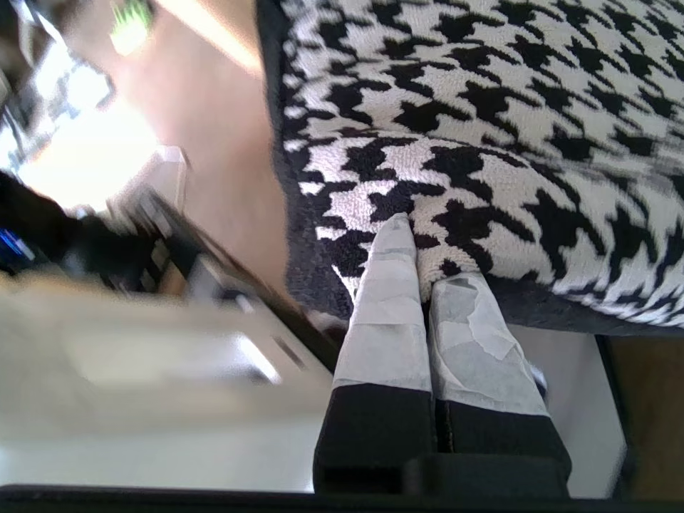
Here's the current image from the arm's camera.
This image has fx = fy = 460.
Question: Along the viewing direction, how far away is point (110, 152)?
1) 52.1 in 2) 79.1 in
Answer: 2

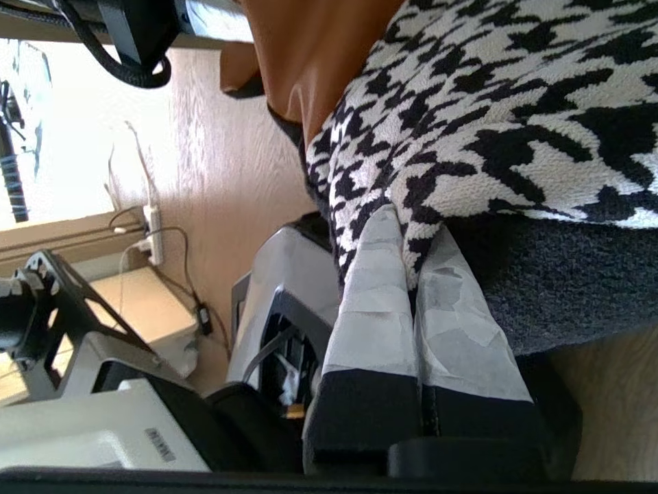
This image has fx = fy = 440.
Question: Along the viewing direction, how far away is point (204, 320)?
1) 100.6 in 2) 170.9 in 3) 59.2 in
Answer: 3

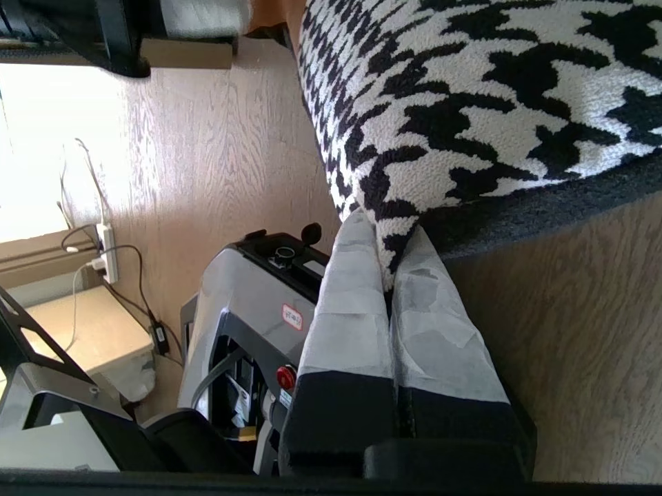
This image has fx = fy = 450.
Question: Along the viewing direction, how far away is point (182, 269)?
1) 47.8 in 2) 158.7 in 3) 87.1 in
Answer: 1

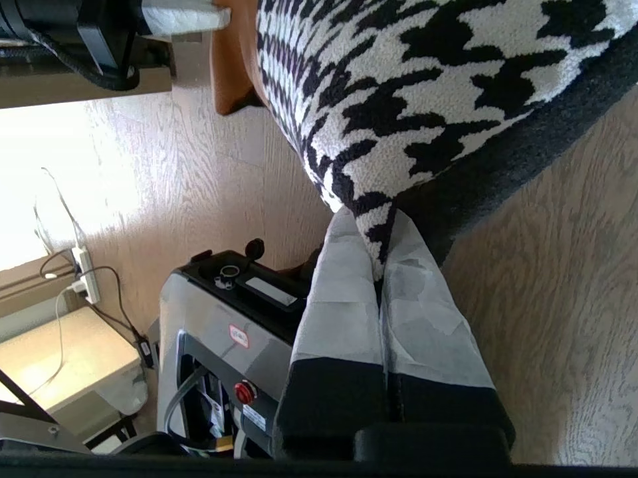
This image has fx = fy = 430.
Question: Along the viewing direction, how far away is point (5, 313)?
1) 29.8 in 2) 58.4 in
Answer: 2

